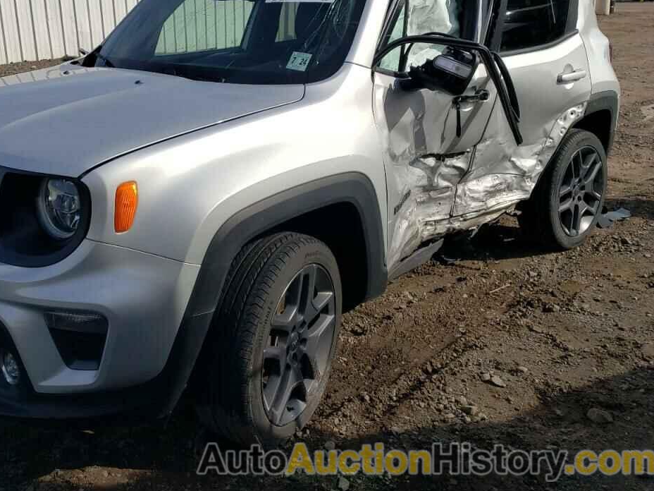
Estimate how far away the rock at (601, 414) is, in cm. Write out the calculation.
Edge pixels: (586, 413), (613, 420)
True span ≈ 11.5 cm
Span in the image = √((613 - 586)² + (420 - 413)²) = 28 px
Focal length ≈ 700 px
Distance from the camera = focal length · true span / span in the image = 700 · 11.5 / 28 = 287.5 cm
